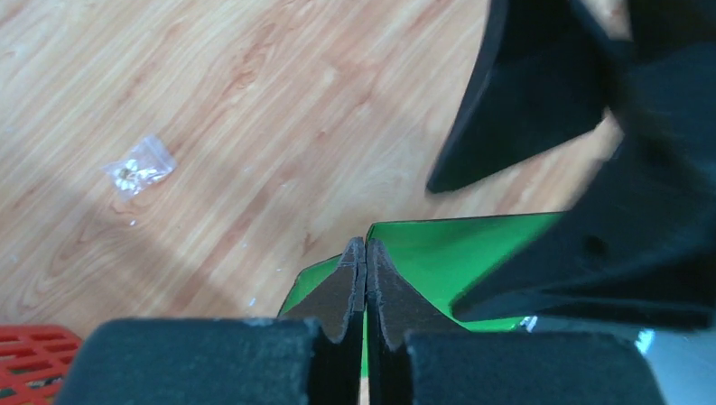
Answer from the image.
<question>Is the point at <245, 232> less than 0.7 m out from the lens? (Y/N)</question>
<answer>Y</answer>
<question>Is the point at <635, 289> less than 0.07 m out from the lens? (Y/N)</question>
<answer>N</answer>
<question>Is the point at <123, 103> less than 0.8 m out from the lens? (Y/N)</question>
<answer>Y</answer>
